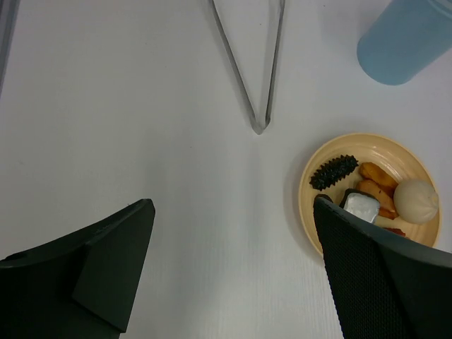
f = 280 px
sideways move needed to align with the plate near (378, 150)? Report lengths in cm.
21.5 cm right
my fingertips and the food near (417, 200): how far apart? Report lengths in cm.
approx. 31.3 cm
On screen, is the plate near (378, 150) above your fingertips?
yes
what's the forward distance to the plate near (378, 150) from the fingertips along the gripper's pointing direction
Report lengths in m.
approx. 0.201 m
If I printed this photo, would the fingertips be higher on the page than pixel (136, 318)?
yes
